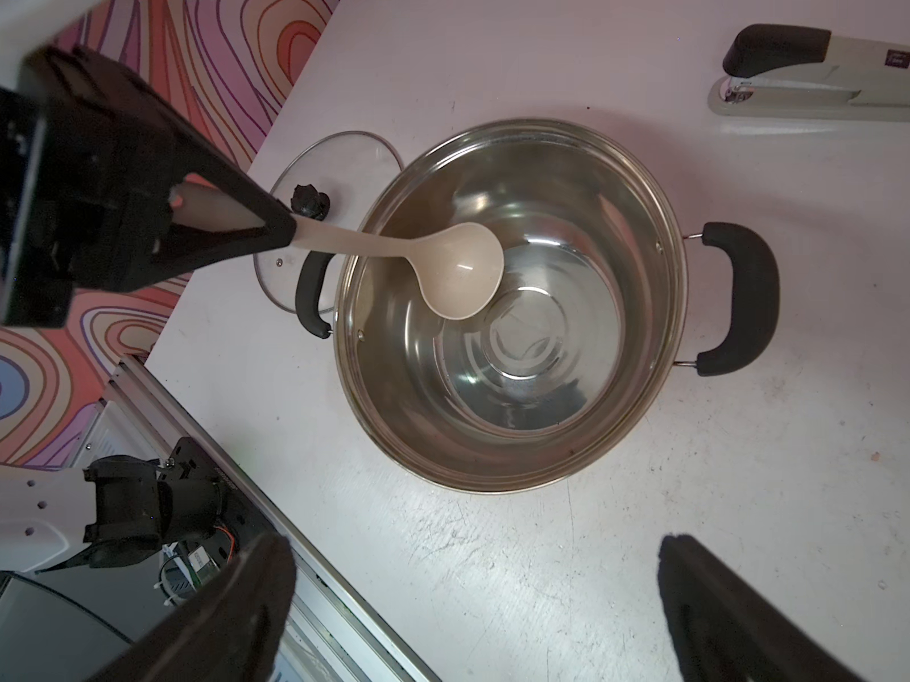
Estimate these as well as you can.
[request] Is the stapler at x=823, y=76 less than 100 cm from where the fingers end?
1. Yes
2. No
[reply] 1
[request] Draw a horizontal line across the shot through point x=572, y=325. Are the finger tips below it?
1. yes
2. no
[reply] 1
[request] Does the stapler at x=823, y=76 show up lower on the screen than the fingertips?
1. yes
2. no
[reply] 2
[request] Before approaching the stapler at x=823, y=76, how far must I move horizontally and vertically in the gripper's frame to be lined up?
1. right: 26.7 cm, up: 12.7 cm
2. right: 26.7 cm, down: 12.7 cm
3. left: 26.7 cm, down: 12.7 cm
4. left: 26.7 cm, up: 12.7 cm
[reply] 1
